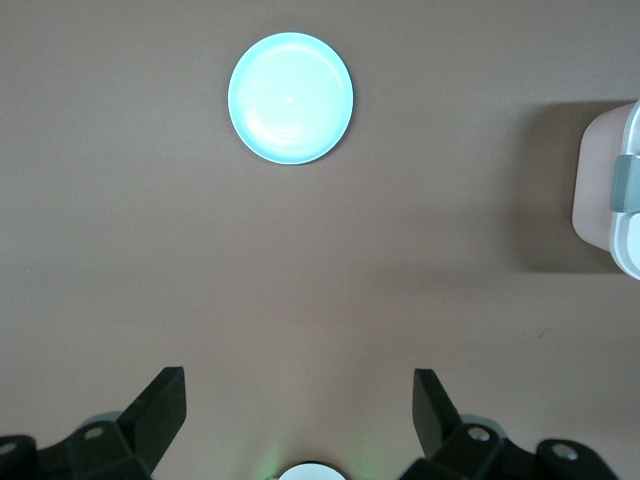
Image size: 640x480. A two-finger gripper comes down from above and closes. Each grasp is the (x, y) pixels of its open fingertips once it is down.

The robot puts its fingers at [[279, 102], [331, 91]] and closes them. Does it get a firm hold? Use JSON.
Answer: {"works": false, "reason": "too_narrow"}

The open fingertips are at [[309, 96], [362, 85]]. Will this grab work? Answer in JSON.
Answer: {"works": true}

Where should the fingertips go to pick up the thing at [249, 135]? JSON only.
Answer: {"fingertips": [[309, 84], [343, 52]]}

